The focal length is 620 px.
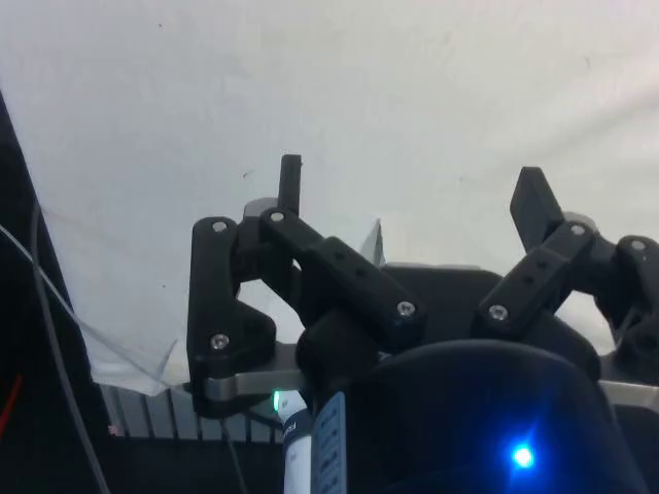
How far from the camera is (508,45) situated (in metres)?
0.557

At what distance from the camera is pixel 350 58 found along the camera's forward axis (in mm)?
566

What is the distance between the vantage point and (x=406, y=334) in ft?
0.434

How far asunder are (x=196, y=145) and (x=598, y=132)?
401 millimetres

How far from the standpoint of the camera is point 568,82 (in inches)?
22.97

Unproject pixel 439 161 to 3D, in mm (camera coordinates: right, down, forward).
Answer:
(111, -100, 647)

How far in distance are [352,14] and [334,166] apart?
16.1cm

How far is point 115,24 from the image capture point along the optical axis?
54.6 centimetres

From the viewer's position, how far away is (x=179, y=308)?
2.696ft

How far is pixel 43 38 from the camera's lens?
1.827 ft

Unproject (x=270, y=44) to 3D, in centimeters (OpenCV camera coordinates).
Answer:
(-5.4, -18.9, 55.7)

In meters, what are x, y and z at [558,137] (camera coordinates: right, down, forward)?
(0.226, -0.120, 0.627)

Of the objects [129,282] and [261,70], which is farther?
[129,282]

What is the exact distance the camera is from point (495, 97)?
0.595m

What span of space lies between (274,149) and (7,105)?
0.257 metres

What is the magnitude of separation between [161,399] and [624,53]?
0.782 m

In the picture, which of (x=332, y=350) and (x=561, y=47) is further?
(x=561, y=47)

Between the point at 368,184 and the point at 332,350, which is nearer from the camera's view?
the point at 332,350

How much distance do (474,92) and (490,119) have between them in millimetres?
37

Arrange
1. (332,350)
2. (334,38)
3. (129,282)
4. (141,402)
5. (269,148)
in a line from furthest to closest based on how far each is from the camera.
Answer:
(141,402) > (129,282) > (269,148) > (334,38) > (332,350)

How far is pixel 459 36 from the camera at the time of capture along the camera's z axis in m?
0.551

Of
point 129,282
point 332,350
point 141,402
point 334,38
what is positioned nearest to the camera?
point 332,350

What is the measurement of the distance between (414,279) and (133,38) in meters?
0.491
